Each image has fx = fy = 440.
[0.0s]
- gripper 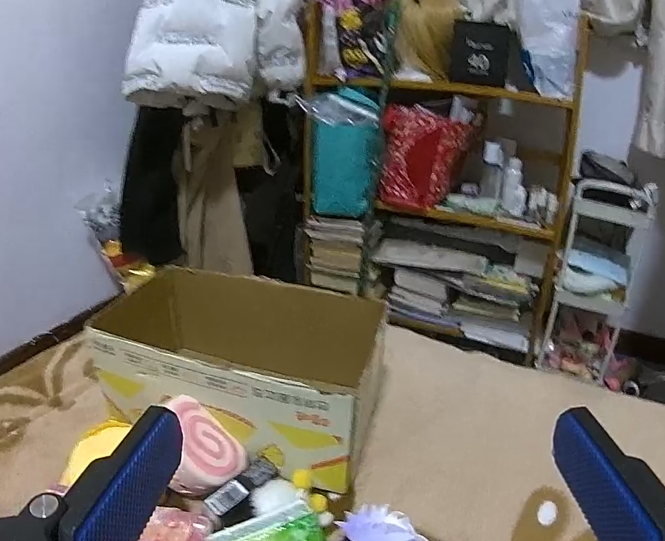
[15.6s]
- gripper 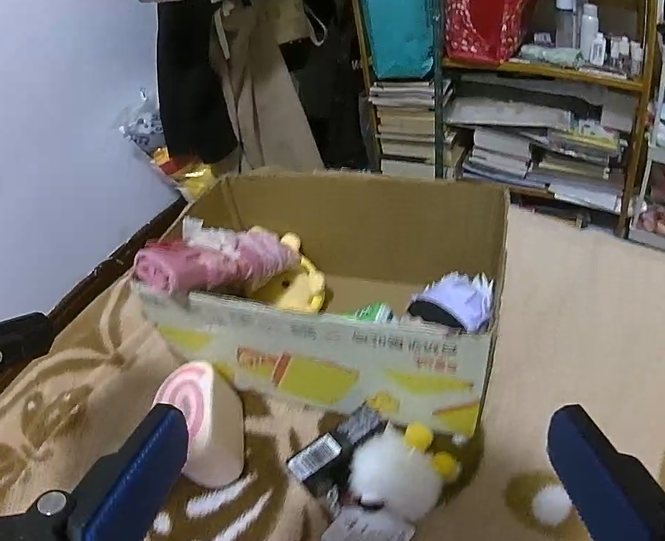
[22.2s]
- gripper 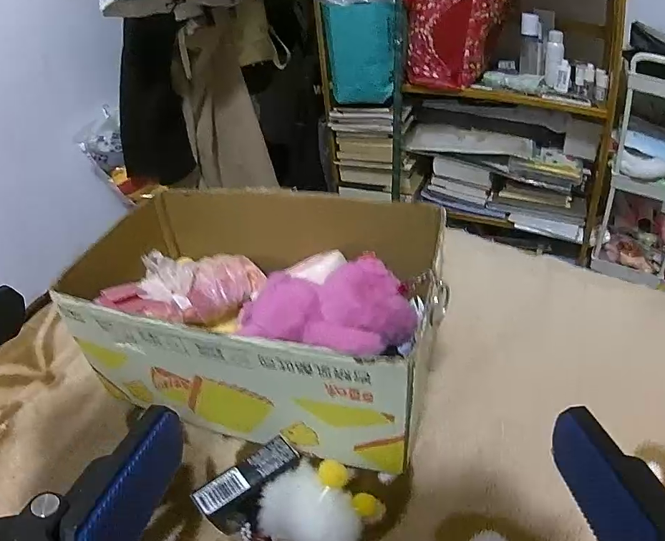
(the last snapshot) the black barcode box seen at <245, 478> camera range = 0.222m
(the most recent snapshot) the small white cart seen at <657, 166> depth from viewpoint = 0.736m
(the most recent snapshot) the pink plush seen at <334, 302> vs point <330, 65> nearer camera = the pink plush seen at <334, 302>
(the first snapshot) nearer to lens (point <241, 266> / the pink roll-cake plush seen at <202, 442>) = the pink roll-cake plush seen at <202, 442>
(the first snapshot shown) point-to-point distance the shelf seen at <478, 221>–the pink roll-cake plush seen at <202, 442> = 0.914m
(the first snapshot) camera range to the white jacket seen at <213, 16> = 0.835m
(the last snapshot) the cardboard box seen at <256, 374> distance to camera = 0.223m
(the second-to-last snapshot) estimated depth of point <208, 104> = 1.031m
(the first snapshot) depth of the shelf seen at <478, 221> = 1.055m
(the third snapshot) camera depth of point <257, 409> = 0.249m
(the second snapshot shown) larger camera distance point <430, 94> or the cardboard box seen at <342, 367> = point <430, 94>
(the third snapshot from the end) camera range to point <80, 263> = 1.249m
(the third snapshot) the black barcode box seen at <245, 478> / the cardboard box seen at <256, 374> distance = 0.061m
